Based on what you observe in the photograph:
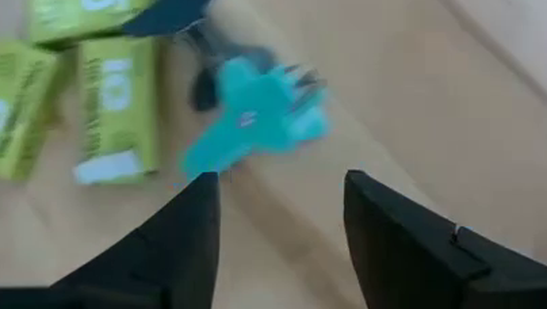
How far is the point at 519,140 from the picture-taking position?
0.517 ft

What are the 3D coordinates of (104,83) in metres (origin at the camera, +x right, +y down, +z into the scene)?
(-0.064, -0.027, 0.161)

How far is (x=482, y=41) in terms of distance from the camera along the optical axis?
6.32 inches

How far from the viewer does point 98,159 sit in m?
0.158

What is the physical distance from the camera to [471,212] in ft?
0.519

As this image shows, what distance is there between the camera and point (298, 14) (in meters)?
0.168

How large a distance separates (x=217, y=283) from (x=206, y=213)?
92 millimetres

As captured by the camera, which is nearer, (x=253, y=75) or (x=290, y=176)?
(x=253, y=75)

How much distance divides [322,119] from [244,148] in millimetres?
41

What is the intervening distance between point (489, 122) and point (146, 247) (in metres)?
0.134

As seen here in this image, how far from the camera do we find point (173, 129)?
171mm

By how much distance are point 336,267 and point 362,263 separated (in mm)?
68

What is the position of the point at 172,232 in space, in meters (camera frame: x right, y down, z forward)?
(-0.017, 0.013, 0.074)

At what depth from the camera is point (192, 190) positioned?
9.3cm

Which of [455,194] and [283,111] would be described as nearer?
[283,111]

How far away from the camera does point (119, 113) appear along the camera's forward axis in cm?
16.0
